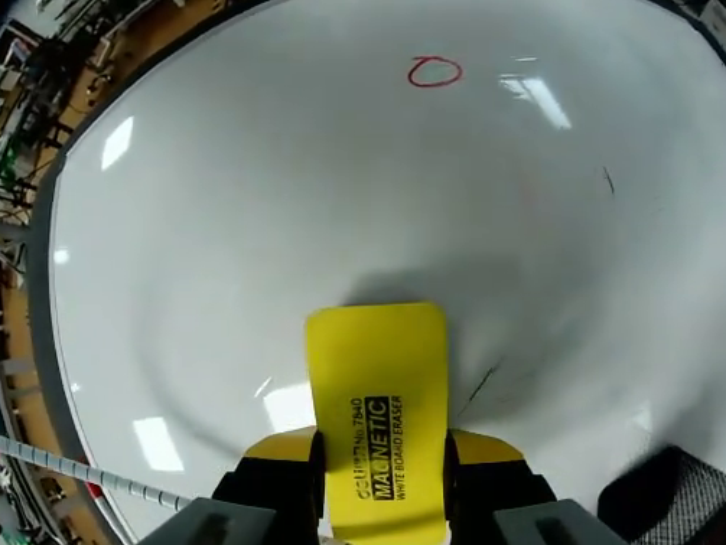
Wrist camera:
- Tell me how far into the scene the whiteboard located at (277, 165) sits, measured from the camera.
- 5.8 inches
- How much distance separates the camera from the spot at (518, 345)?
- 4.7 inches
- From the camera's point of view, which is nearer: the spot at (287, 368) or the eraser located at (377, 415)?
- The eraser located at (377, 415)
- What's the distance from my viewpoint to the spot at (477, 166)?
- 5.1 inches
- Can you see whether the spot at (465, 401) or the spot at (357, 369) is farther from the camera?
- The spot at (465, 401)
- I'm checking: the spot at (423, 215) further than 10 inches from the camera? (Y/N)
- N
